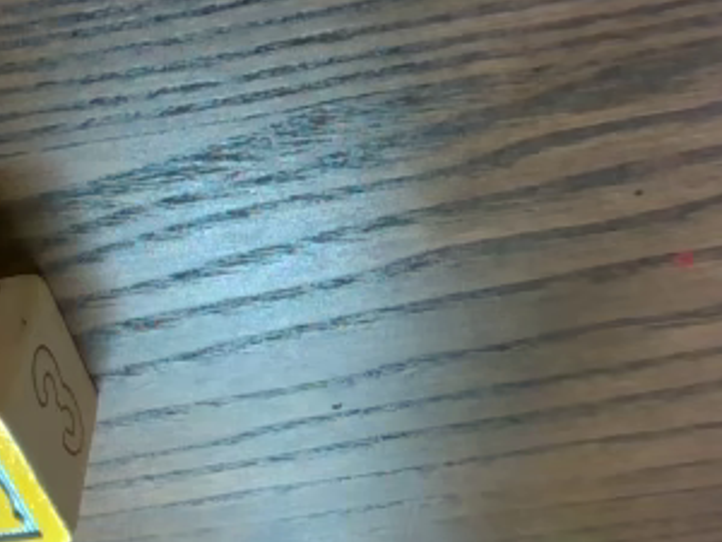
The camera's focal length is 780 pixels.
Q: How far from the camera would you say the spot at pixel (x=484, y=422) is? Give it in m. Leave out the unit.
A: 0.148
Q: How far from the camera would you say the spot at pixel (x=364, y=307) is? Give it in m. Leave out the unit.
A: 0.128
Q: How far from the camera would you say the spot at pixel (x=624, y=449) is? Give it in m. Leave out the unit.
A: 0.157
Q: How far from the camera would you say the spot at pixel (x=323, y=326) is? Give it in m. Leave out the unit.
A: 0.129
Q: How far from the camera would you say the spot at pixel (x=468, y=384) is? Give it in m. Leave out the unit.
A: 0.141
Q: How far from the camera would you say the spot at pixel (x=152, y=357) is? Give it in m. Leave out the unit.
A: 0.128
